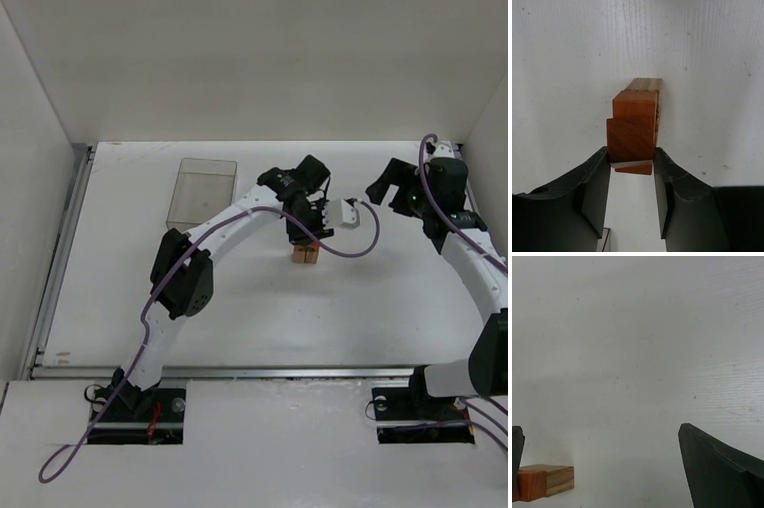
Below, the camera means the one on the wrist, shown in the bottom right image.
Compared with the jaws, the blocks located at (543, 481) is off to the left.
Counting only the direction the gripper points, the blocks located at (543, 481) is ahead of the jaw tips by 4 centimeters.
